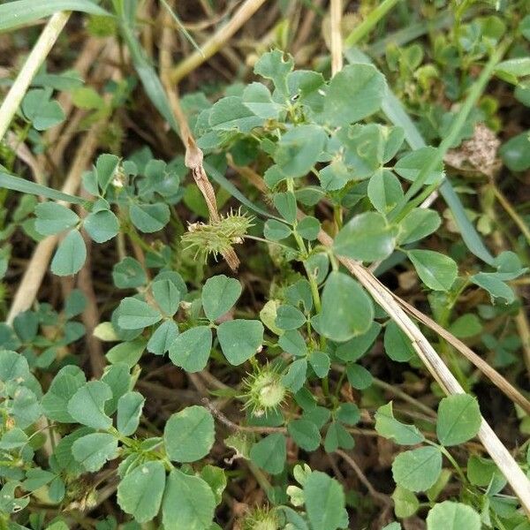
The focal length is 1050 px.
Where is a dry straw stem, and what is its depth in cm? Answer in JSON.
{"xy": [51, 243], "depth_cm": 25.5}
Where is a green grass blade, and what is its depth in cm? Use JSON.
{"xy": [416, 144], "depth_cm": 23.9}
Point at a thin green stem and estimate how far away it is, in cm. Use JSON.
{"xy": [452, 131], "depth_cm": 19.2}
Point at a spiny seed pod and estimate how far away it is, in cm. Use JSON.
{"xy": [217, 234], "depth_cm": 20.8}
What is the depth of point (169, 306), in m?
0.21
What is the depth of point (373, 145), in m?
0.19
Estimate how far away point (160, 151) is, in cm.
27.2
